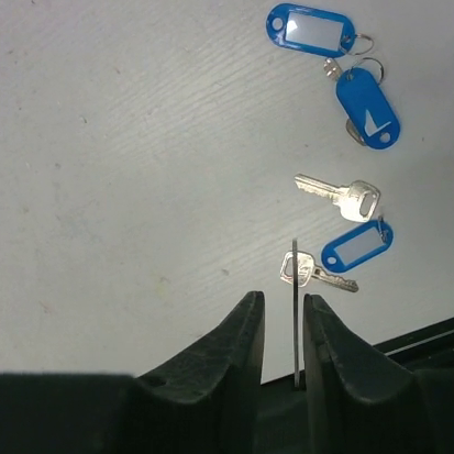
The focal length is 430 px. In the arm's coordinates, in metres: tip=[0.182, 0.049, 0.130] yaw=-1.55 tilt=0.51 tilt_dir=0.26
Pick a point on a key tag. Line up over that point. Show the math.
Key tag: pixel (297, 26)
Spot straight below the gripper: (313, 199)
Gap right in the picture ≈ -0.011 m
Gap up in the picture ≈ 0.097 m
Picture right, in the arm's axes = (cos(yaw), sin(yaw)) = (cos(-1.55), sin(-1.55)) = (0.021, -1.000)
Picture up, in the arm's axes = (-sin(yaw), cos(yaw)) = (1.000, 0.021)
Move = gap right × picture right + gap up × picture up = -0.011 × (0.021, -1.000) + 0.097 × (1.000, 0.021) = (0.097, 0.013) m
Goal = tip + move = (0.182, 0.049) + (0.097, 0.013) = (0.279, 0.062) m
Length of the move = √(0.097² + 0.013²) = 0.098 m
Lined up before moving (within 0.02 m)? 0.098 ≥ 0.02, so no
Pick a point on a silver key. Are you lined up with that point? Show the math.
Silver key: pixel (309, 270)
Spot straight below the gripper: (313, 199)
Gap right in the picture ≈ -0.002 m
Gap up in the picture ≈ -0.049 m
Picture right, in the arm's axes = (cos(yaw), sin(yaw)) = (cos(-1.55), sin(-1.55)) = (0.021, -1.000)
Picture up, in the arm's axes = (-sin(yaw), cos(yaw)) = (1.000, 0.021)
Move = gap right × picture right + gap up × picture up = -0.002 × (0.021, -1.000) + (-0.049) × (1.000, 0.021) = (-0.049, 0.001) m
Goal = tip + move = (0.182, 0.049) + (-0.049, 0.001) = (0.133, 0.050) m
Length of the move = √((-0.049)² + 0.001²) = 0.049 m
Lined up (within 0.02 m)? 0.049 ≥ 0.02, so no
